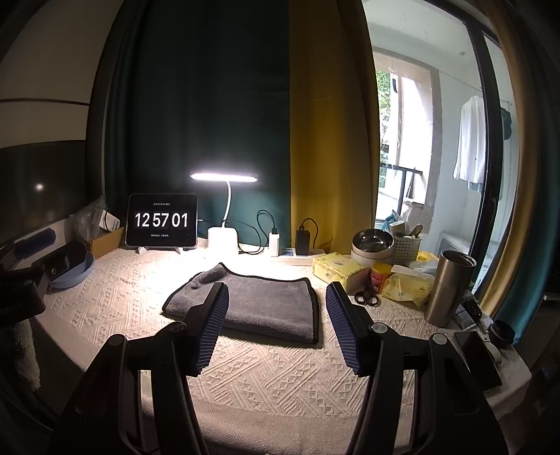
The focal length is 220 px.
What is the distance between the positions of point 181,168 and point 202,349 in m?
0.691

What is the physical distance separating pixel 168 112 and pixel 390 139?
93.42 inches

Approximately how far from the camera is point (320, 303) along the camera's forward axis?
0.442 m

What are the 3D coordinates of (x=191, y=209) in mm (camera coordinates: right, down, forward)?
(-276, -64, 659)

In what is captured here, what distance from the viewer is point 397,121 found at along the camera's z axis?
2.010 metres

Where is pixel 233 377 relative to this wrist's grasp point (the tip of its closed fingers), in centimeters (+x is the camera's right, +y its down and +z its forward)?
(-6.4, 17.5, 12.3)

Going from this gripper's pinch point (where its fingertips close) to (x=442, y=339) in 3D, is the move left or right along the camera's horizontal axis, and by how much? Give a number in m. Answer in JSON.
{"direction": "right", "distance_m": 0.065}

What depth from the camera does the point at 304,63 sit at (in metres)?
0.494

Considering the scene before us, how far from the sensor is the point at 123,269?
18.59 inches

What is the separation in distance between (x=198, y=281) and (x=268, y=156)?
0.392 metres

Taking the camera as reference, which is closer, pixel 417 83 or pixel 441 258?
pixel 441 258

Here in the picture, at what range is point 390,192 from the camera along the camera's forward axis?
2.284 metres

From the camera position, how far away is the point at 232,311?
374 millimetres

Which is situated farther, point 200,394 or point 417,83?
point 417,83

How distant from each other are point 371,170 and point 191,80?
2.069 ft

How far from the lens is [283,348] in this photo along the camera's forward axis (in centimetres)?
31.8

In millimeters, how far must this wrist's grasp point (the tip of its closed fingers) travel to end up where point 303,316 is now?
289

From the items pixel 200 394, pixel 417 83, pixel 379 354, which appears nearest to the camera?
pixel 379 354

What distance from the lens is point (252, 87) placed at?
0.531 m

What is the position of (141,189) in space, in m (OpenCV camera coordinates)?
(-0.494, -0.145, 0.665)

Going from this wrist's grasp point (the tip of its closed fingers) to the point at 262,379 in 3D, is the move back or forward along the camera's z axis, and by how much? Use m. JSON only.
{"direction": "forward", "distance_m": 0.123}

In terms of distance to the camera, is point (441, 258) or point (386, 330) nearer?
point (386, 330)

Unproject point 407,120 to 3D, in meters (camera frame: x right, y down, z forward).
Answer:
(1.535, -1.270, 1.961)

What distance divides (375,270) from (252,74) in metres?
0.634

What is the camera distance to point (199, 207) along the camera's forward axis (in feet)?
2.256

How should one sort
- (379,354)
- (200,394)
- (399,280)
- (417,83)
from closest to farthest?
(379,354)
(200,394)
(399,280)
(417,83)

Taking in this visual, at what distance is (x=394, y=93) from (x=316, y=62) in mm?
2164
